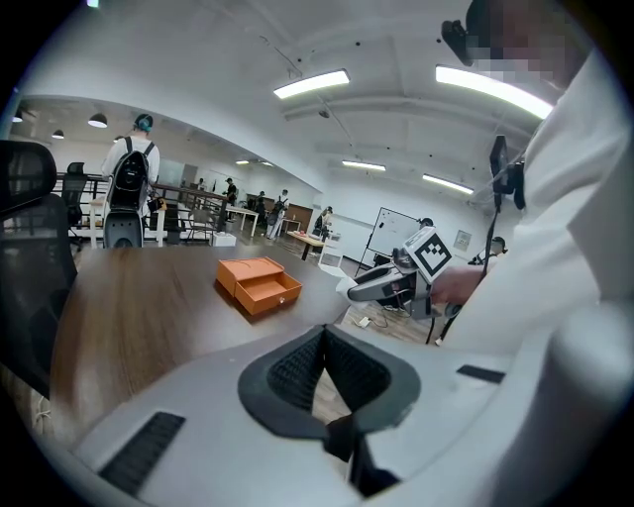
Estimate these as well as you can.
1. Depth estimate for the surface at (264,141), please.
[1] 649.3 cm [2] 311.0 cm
2
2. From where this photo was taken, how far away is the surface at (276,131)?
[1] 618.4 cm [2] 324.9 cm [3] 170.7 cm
2
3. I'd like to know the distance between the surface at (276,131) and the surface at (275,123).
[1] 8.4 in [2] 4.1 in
1
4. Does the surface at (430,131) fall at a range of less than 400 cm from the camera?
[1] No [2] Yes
2
